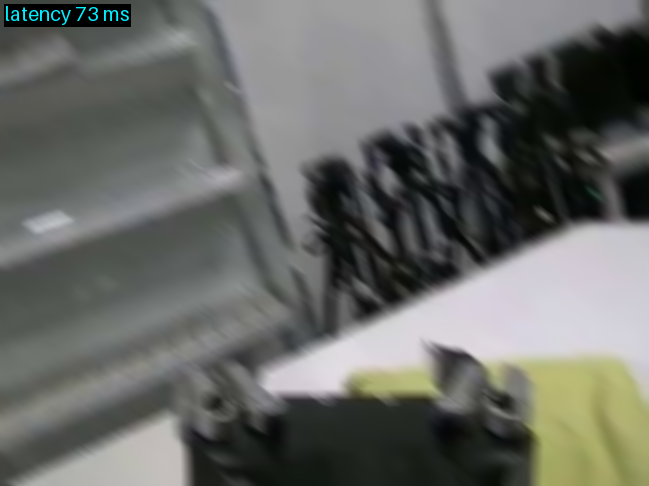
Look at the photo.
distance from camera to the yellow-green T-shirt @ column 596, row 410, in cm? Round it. 32 centimetres.
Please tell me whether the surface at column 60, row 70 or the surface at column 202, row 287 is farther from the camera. The surface at column 202, row 287.
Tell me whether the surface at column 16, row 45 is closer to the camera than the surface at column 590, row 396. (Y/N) N.
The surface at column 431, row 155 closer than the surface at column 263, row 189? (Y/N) N.
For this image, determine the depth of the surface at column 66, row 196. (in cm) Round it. 128 centimetres.
